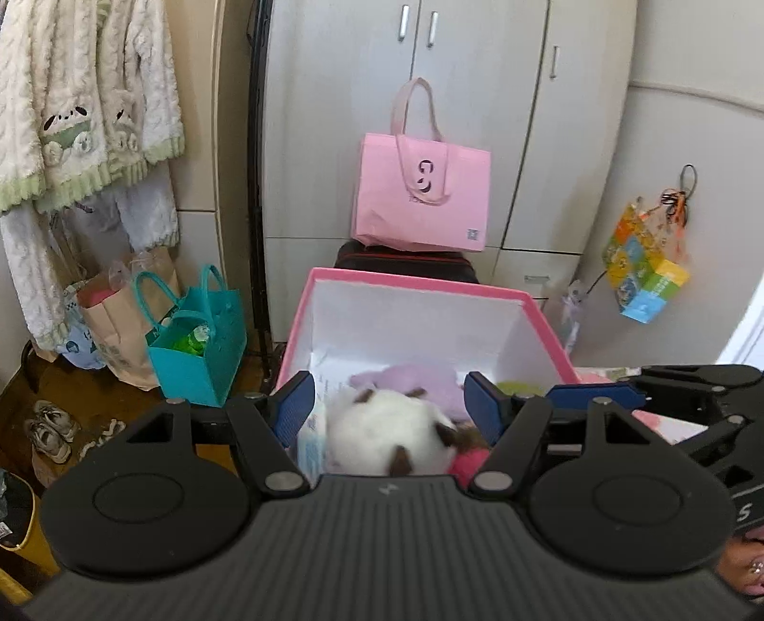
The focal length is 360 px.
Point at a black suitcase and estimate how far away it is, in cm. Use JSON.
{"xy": [444, 266], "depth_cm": 85.4}
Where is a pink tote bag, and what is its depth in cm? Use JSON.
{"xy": [423, 192], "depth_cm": 80.0}
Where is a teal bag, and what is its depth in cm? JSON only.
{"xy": [203, 380], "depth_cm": 74.4}
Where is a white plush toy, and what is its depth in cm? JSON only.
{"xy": [380, 432], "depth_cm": 19.0}
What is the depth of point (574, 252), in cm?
110.7
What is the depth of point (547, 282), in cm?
115.8
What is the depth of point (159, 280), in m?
0.818
